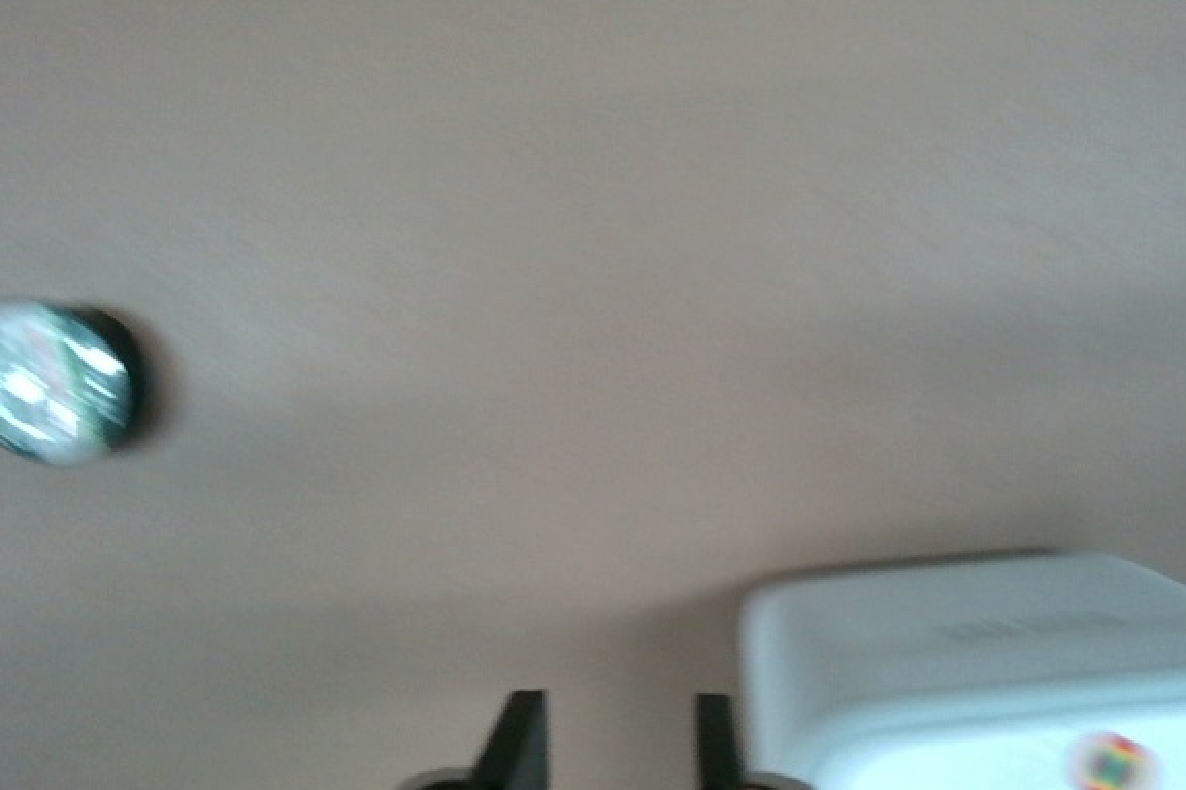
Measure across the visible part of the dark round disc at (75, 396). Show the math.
Real size ~ 5.1 cm
Opposite edges: (75, 308), (75, 463)
Size in pixels = 463 - 308 = 155 px
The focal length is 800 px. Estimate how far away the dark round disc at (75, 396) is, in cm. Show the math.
Distance = focal length * real size / size in pixels = 800 * 5.1 / 155 = 26.3 cm
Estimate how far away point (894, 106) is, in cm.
26.7
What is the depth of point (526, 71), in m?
0.262
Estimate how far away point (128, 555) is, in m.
0.288
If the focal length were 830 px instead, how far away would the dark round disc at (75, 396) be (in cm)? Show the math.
Distance = focal length * real size / size in pixels = 830 * 5.1 / 155 = 27.3 cm
